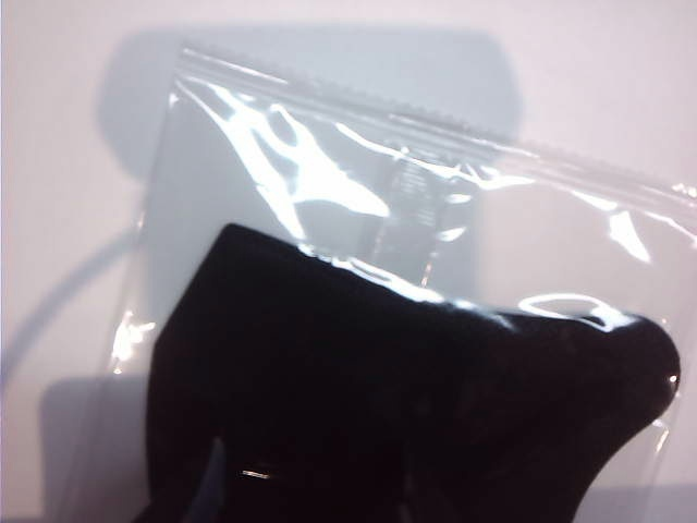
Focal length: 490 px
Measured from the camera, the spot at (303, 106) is 94 mm away.
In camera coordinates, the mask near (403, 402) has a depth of 100 mm.
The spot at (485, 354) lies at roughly 101 mm from the camera.
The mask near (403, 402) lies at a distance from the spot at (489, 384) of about 18 mm.
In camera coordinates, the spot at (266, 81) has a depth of 93 mm.
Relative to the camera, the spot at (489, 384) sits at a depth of 102 mm.
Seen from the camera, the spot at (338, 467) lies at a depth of 100 mm.
